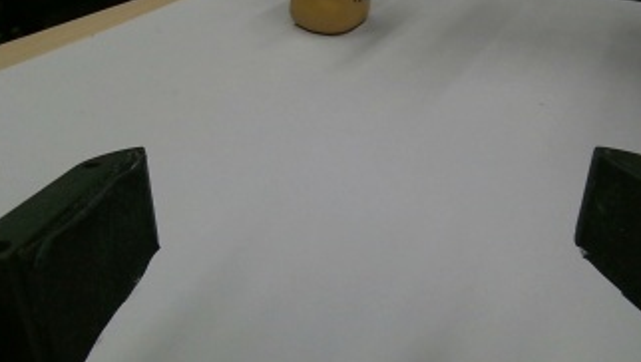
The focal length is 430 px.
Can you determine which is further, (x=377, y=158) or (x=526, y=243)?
(x=377, y=158)

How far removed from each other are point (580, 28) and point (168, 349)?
462 millimetres

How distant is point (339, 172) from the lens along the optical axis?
0.258m

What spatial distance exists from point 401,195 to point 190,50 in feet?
0.784

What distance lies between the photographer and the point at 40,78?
33.7cm

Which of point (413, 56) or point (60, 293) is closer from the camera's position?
point (60, 293)

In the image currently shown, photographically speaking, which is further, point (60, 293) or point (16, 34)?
point (16, 34)

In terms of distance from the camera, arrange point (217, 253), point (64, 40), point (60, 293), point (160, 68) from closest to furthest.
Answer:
point (60, 293) → point (217, 253) → point (160, 68) → point (64, 40)

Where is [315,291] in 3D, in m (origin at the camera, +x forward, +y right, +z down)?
(0.198, -0.002, 0.050)

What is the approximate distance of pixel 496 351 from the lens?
177 mm

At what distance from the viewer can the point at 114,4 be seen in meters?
1.066

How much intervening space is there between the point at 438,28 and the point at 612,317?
309 mm

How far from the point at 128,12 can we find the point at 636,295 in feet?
1.739

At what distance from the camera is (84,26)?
43.7cm

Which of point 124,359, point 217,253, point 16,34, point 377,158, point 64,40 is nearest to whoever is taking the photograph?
point 124,359

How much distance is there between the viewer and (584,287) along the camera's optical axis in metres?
0.198

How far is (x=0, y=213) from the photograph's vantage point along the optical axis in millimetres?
232

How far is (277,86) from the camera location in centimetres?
33.0

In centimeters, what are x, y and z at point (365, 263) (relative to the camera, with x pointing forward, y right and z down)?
(20.8, 2.2, 3.9)

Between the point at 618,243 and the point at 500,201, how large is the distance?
0.530 feet

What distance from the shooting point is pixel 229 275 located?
8.02 inches

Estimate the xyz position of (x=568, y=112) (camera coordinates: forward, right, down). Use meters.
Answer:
(0.306, 0.181, -0.050)

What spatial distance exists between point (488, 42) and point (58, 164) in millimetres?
359
